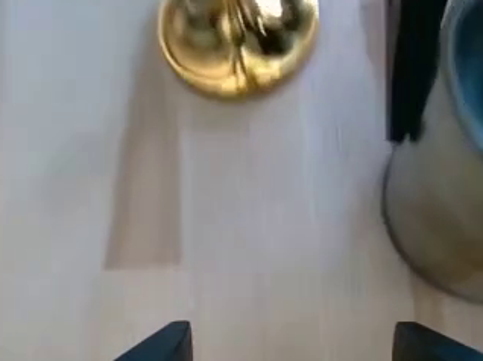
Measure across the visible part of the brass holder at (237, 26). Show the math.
Actual span ≈ 6.3 cm
Opposite edges: (160, 40), (313, 40)
Span in pixels = 313 - 160 = 153 px
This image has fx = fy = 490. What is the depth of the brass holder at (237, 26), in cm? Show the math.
Depth = focal length · actual span / span in pixels = 490 · 6.3 / 153 = 20.2 cm
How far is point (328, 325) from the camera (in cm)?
17.6
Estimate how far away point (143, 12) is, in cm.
21.5
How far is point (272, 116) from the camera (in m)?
0.196
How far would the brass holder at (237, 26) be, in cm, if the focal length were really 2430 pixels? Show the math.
Depth = focal length · actual span / span in pixels = 2430 · 6.3 / 153 = 100.1 cm
